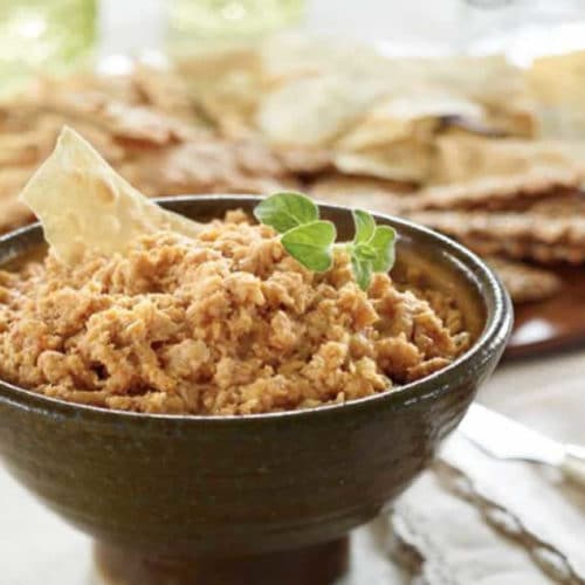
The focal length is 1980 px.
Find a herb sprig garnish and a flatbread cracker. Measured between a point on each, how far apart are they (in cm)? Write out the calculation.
Herb sprig garnish: at (324, 235), depth ≈ 56.6 cm
Flatbread cracker: at (90, 202), depth ≈ 60.3 cm
Difference across the image ≈ 7.1 cm
Depth difference = 60.3 - 56.6 = 3.7 cm
Distance = sqrt(difference across the image^2 + depth difference^2) = sqrt(7.1^2 + 3.7^2) = 8.0 cm
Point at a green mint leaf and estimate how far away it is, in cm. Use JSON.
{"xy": [287, 211], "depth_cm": 58.6}
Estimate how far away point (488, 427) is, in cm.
68.2
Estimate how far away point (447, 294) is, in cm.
62.1
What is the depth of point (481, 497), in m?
0.661
